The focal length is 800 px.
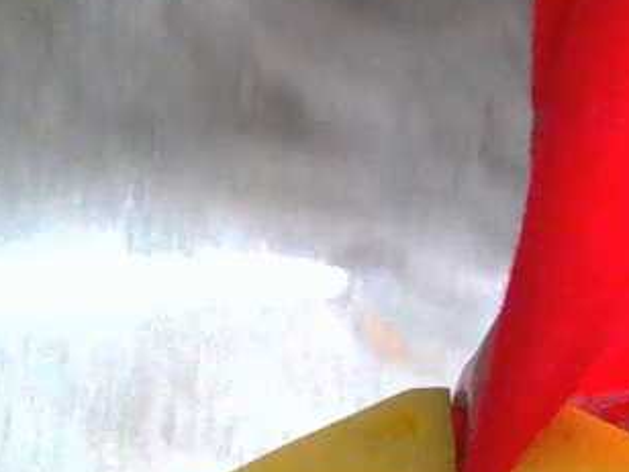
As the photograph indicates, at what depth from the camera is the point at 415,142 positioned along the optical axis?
0.135m

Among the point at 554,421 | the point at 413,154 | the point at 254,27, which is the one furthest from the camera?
the point at 413,154

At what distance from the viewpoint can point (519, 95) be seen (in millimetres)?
139

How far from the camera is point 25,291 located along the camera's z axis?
0.120 m

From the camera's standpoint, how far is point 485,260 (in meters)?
0.155

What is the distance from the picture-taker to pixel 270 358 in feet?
0.472

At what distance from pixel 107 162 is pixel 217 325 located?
0.113 ft

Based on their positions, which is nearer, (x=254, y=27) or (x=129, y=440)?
(x=254, y=27)

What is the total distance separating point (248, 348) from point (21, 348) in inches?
1.36

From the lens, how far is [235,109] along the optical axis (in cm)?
11.9

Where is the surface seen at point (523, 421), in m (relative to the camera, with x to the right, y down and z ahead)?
(0.019, 0.017, 0.074)

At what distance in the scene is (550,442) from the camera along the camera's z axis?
0.076m

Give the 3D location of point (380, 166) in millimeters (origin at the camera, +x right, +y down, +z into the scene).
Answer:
(11, -12, 135)

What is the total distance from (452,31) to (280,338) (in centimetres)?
6.0

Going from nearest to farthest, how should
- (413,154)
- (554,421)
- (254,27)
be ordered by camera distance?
1. (554,421)
2. (254,27)
3. (413,154)

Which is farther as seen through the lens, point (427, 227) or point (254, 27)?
point (427, 227)

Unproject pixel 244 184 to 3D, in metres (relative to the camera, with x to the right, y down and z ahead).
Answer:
(-0.010, -0.008, 0.126)

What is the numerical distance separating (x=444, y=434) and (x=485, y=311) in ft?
0.277

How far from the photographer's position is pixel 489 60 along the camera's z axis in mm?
133

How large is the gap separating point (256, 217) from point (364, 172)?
0.063 feet

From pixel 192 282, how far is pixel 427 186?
42 millimetres

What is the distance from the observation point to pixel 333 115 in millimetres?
126

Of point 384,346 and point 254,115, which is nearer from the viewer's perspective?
point 254,115
